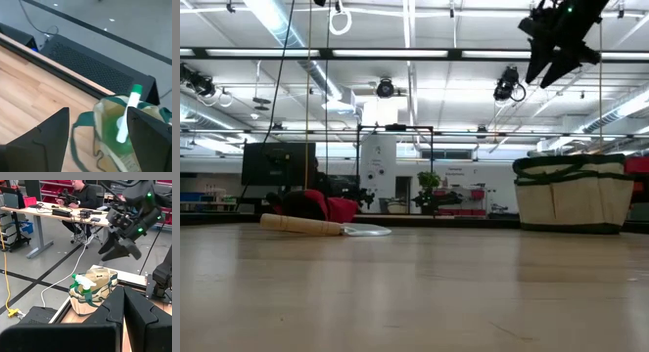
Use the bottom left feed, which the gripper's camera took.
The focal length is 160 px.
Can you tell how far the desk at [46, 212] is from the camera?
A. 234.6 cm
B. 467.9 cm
A.
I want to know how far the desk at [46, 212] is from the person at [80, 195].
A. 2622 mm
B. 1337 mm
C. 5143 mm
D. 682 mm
D.
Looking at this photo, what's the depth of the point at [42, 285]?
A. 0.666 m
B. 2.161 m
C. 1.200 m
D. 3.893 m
B.
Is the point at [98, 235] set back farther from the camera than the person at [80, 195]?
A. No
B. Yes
B.
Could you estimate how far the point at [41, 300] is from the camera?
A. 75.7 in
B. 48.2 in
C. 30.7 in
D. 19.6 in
A.
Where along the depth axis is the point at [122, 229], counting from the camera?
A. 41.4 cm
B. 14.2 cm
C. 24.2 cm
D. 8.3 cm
A.
